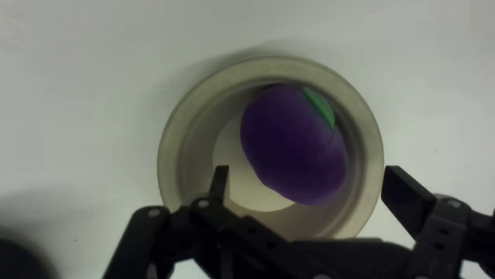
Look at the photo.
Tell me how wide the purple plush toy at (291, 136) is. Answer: 5.9 centimeters wide.
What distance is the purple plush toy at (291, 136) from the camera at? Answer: Somewhere near 16.9 centimeters.
